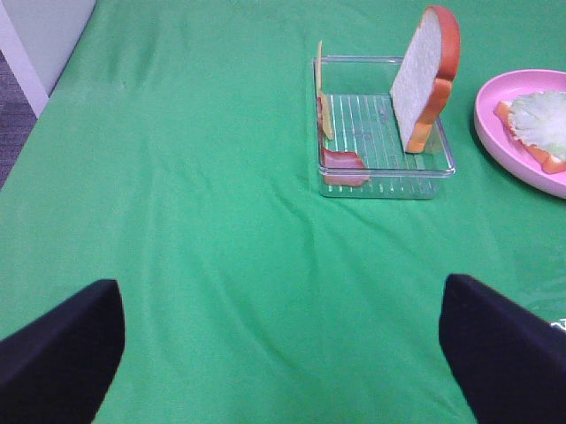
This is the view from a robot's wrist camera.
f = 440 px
1. The gripper should point straight at the bread slice near (x=421, y=88). How far must it move in each in-plane direction, in metres?
right by 0.153 and up by 0.011
2. Q: lateral offset of the green cloth near (x=281, y=304) from the end effector's fingertips. Give it in metres.
right by 0.004
3. If we only count the gripper's forward direction, how far is the green cloth near (x=281, y=304) from the fingertips, in metres?
0.222
4. Say the depth of the bread slice near (x=421, y=88). Give it in metres.
0.463
